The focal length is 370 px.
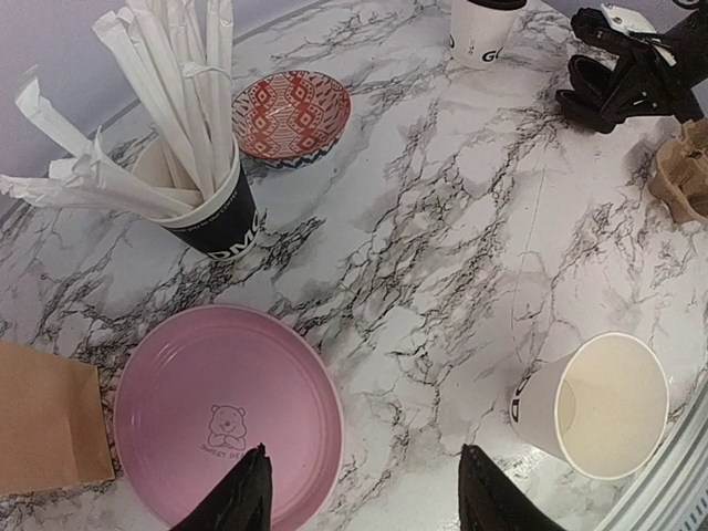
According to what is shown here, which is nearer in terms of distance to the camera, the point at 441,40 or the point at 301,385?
the point at 301,385

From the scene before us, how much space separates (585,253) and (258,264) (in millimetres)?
311

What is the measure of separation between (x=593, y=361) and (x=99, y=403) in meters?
0.42

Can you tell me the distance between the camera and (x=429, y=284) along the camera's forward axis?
314mm

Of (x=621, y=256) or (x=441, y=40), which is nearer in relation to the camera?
(x=621, y=256)

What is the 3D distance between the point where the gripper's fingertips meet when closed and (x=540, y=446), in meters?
0.18

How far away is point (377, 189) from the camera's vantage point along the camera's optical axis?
1.140ft

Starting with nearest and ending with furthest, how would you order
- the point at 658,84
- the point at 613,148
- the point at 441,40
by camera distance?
the point at 658,84, the point at 613,148, the point at 441,40

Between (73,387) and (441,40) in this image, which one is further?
(441,40)

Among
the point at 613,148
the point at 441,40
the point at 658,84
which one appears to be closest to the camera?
the point at 658,84

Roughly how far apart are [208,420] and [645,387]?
12.83 inches

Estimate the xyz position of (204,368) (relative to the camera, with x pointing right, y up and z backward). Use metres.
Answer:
(-0.132, -0.080, -0.288)

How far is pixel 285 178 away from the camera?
0.35 meters

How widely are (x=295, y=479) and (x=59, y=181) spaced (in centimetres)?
25.5

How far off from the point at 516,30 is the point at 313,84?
340mm

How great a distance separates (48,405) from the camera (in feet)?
0.69

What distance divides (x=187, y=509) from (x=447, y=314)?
0.901ft

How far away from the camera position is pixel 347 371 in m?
0.29

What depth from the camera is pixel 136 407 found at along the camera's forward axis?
26.8 centimetres

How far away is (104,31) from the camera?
136 millimetres

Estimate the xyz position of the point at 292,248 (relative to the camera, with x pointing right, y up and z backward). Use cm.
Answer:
(-6.1, 2.2, -33.0)

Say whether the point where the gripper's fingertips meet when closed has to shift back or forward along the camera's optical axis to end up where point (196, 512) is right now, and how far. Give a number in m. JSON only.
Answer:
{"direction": "back", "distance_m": 0.033}

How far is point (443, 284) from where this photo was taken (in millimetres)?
314

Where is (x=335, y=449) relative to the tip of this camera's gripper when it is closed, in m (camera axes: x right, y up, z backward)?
(-0.020, -0.076, -0.160)

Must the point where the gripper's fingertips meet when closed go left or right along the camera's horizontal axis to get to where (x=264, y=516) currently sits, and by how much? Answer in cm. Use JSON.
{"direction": "left", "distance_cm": 2.7}

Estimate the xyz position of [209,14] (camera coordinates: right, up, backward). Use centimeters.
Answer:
(-7.2, 12.3, -13.9)

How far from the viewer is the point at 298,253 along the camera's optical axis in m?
0.33
